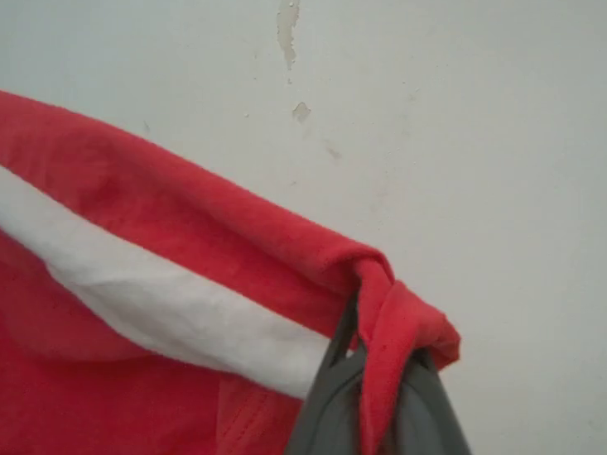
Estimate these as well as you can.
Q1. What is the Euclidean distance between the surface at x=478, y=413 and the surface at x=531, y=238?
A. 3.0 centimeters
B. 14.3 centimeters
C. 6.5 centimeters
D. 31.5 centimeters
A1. B

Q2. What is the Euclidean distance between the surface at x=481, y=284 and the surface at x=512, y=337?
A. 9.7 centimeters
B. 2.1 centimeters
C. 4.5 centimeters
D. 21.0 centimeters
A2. C

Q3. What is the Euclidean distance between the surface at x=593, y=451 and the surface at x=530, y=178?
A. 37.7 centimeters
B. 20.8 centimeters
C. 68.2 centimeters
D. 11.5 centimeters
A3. B

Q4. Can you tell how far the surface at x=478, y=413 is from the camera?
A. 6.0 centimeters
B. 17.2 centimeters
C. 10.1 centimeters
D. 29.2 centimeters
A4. D

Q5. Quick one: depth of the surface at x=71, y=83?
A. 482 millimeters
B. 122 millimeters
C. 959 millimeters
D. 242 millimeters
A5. A

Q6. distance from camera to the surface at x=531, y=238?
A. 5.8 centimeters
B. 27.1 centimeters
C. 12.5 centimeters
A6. B

